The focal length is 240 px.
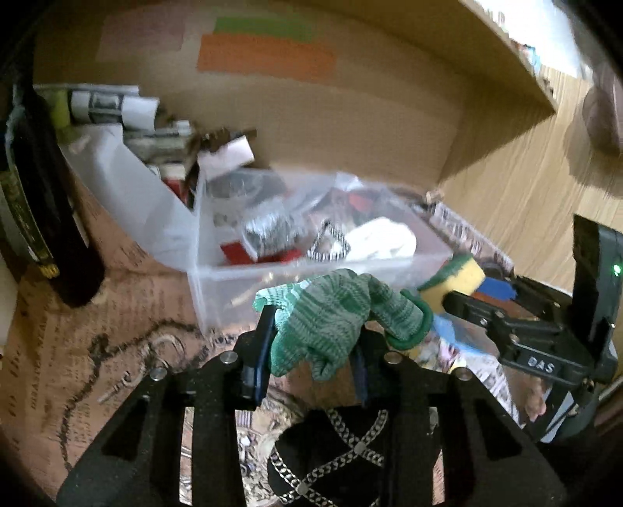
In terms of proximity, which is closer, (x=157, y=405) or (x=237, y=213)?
(x=157, y=405)

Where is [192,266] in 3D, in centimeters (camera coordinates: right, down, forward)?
(-7.3, 0.9, 13.4)

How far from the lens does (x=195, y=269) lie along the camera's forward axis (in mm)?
133

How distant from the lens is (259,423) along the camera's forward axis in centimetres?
13.3

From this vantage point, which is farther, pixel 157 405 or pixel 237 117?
pixel 237 117

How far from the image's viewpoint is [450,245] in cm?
39.6

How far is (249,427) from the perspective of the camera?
12.8 centimetres

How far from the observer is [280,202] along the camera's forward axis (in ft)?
1.061

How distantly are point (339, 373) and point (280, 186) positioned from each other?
23.0cm

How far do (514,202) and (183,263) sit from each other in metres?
0.523

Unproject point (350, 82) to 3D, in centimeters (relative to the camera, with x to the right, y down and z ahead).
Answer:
(6.3, -27.3, 31.2)

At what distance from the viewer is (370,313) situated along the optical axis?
4.63 inches

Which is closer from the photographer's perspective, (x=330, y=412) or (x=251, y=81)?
(x=330, y=412)

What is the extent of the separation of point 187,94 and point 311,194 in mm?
244

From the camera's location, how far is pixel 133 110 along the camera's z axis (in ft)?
0.506

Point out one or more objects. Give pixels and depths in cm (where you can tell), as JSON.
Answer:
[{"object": "dark bottle", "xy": [43, 218]}, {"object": "green knit glove", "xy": [335, 312], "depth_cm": 9.3}, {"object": "clear plastic bin", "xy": [218, 285]}, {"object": "white cloth", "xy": [382, 238], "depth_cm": 25.6}, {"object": "wooden shelf wall", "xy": [504, 100]}, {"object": "sponge", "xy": [456, 279], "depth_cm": 16.6}]

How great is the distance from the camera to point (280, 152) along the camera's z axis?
1.207ft

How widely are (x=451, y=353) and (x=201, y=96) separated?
444 mm
